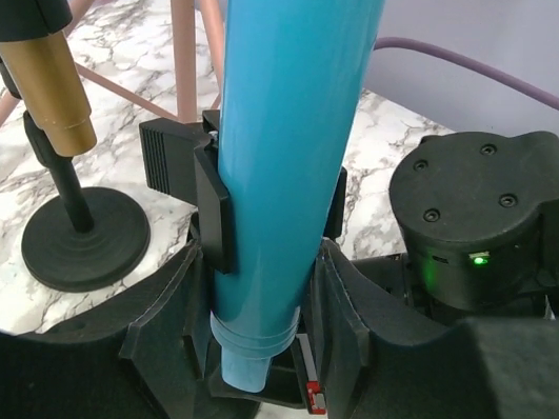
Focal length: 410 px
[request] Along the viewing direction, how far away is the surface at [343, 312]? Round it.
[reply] 8 centimeters
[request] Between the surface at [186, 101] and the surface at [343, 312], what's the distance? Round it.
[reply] 35 centimeters
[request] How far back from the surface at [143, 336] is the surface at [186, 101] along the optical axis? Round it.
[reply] 32 centimeters
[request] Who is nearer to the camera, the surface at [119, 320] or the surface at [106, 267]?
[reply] The surface at [119, 320]
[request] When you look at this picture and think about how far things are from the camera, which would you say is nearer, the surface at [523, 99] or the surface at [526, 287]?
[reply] The surface at [526, 287]
